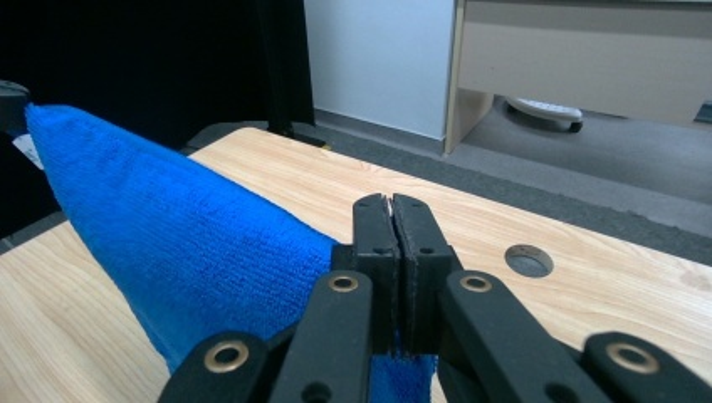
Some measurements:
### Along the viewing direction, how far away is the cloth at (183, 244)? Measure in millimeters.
It's about 120 millimeters away.

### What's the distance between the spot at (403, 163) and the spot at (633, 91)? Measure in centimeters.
Close to 84.7 centimeters.

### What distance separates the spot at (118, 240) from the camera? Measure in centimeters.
Depth: 14.3 centimeters.

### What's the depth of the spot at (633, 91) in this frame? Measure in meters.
Around 1.158 meters.

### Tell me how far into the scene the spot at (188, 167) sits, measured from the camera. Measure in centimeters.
About 15.4 centimeters from the camera.

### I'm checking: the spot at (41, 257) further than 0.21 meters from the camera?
yes

